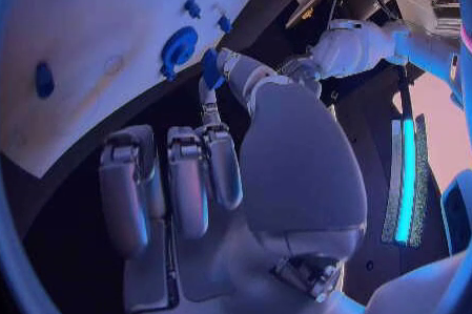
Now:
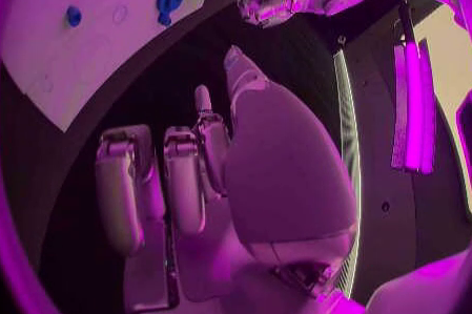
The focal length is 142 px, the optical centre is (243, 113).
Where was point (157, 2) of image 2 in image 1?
[162, 53]
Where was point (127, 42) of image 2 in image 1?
[121, 93]
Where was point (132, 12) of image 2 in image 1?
[131, 62]
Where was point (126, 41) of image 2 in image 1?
[120, 92]
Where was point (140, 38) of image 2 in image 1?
[137, 88]
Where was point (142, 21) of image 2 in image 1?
[142, 72]
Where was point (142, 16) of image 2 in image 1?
[142, 67]
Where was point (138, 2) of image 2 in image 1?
[139, 52]
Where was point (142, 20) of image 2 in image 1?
[142, 71]
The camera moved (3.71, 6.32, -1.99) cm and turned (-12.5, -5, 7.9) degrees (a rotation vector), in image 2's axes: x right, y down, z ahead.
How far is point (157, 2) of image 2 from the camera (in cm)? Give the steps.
Same point in image 1: (162, 53)
Lens distortion: too large to triangulate
Estimated depth ≈ 19.2 cm
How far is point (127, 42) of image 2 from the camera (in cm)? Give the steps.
Same point in image 1: (121, 93)
Lens distortion: too large to triangulate
Estimated depth ≈ 18.5 cm
